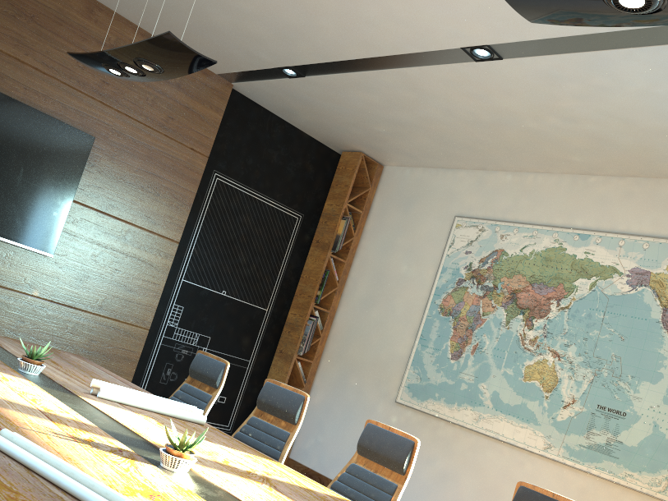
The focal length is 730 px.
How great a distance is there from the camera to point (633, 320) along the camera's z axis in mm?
6152

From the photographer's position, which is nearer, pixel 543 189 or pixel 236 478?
pixel 236 478

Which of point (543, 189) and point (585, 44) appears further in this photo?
point (543, 189)

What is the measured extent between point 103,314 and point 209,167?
1.91 meters

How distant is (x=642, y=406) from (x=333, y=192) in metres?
4.15

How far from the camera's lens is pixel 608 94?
525cm

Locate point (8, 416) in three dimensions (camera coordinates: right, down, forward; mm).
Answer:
(-1203, 613, 2609)

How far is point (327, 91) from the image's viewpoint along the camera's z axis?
22.8 feet

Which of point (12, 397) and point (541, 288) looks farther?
point (541, 288)

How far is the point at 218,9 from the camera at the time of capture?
5.92m

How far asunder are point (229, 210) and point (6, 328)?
2638 millimetres

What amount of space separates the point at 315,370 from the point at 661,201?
405 cm

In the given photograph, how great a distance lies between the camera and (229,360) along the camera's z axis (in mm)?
8134

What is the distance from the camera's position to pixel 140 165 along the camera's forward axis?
702 cm

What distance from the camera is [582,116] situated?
18.7 ft

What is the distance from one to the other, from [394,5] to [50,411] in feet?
11.3

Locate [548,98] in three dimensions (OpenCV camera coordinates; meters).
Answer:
(1.60, -1.13, 5.60)

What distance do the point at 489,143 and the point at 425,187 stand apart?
141cm

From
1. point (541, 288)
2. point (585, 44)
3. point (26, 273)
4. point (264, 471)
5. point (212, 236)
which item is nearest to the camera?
point (264, 471)

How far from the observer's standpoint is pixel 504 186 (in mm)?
7517

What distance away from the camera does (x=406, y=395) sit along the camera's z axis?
745 centimetres

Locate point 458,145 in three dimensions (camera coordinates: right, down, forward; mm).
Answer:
(1210, -1019, 7271)

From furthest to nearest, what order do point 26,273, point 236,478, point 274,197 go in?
1. point 274,197
2. point 26,273
3. point 236,478
